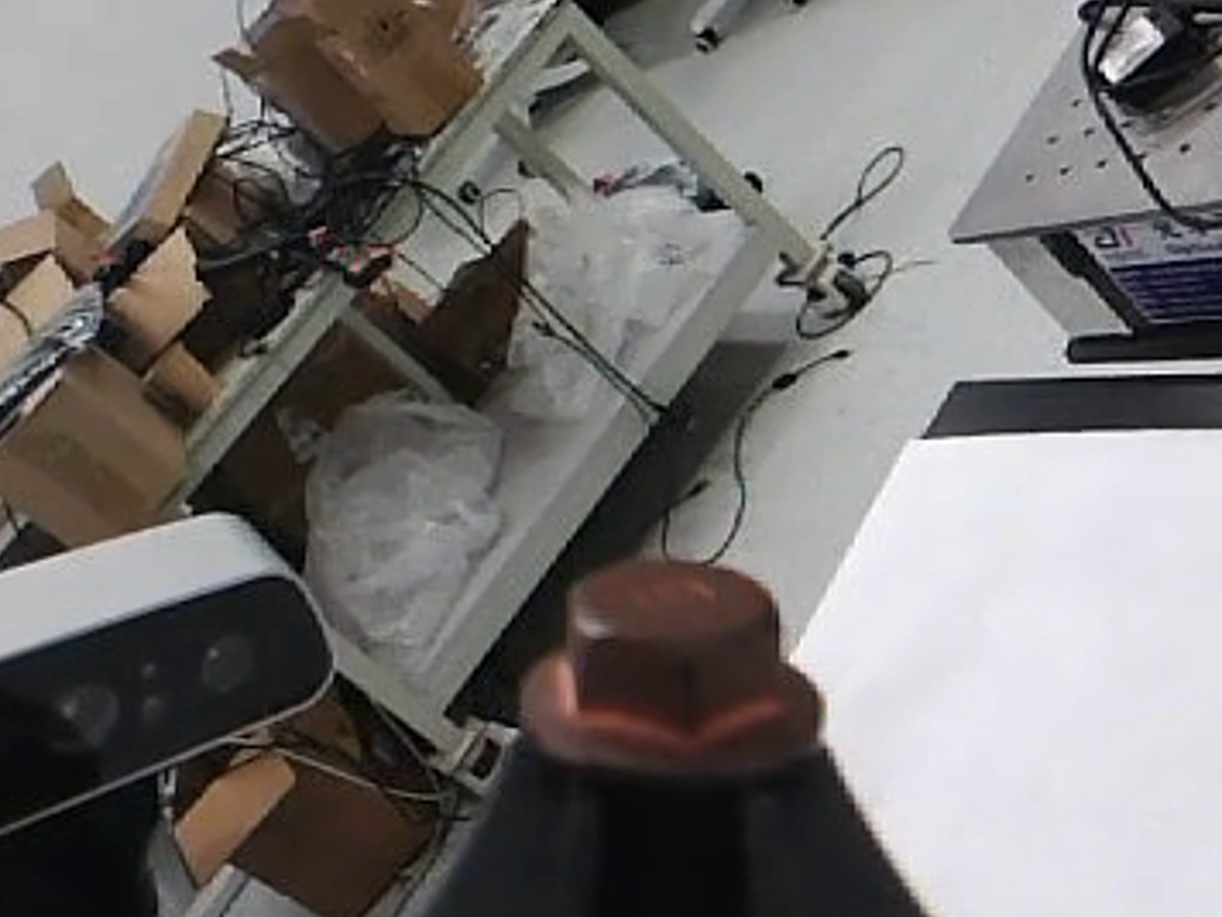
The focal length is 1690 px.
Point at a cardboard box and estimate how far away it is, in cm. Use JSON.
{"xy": [87, 461], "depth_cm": 195.2}
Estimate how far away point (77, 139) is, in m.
3.79
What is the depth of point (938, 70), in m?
2.75
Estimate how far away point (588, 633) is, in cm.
10.5
